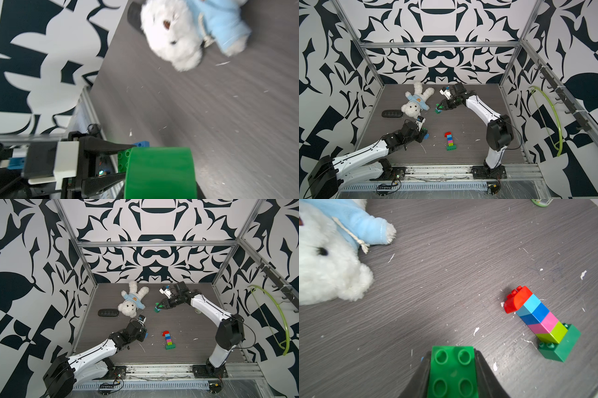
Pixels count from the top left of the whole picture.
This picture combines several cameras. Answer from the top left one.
- the curved brick at (161, 174) relative to gripper: left: 0.1 cm, up: 2.7 cm, back: 1.3 cm
